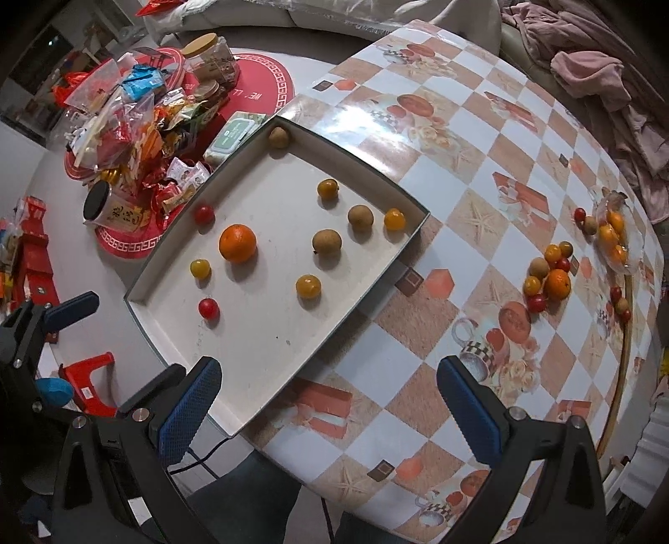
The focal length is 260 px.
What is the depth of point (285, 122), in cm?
25.1
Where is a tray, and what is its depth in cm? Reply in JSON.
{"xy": [266, 333], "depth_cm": 24.7}
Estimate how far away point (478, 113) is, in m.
0.26
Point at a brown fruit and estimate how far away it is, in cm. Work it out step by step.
Position in the image: (361, 218)
Edges: (360, 204), (360, 230)
Apparent size = 230 − 204 = 26 px
Real size ≈ 2.5 cm
Distance = focal length × real size / apparent size = 260 × 2.5 / 26 = 25.0 cm
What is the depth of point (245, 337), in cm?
24.7
